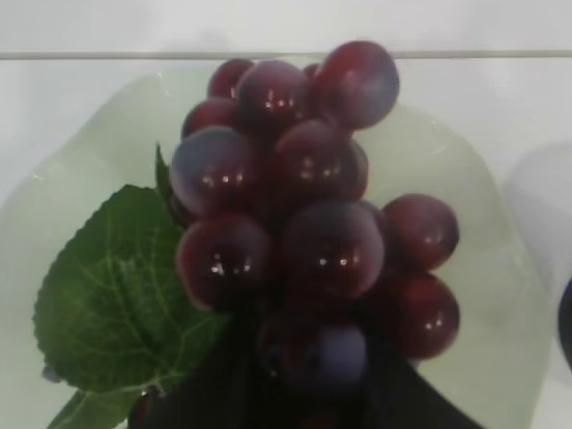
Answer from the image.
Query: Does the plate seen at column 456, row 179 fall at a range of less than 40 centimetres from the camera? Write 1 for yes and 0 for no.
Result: 1
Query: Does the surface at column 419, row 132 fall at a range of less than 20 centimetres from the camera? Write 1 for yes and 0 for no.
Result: 0
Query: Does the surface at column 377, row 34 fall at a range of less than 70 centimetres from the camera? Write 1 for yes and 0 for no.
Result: 1
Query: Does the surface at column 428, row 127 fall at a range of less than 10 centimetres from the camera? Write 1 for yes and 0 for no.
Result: 0
